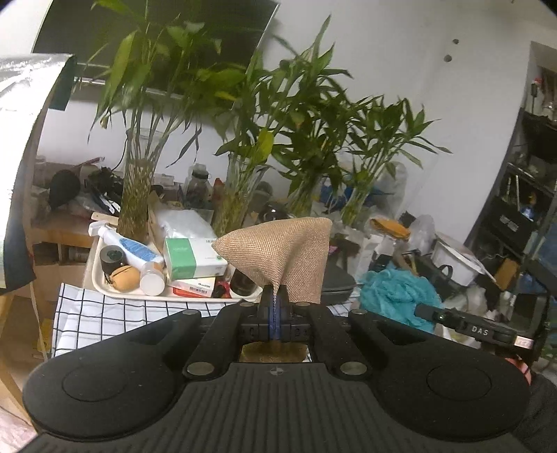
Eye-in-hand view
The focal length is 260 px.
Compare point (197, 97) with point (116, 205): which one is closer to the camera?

point (197, 97)

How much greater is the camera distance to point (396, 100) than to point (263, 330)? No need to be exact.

1216mm

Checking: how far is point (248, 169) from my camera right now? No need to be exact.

599mm

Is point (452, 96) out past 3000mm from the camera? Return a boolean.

false

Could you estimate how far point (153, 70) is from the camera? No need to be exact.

406mm

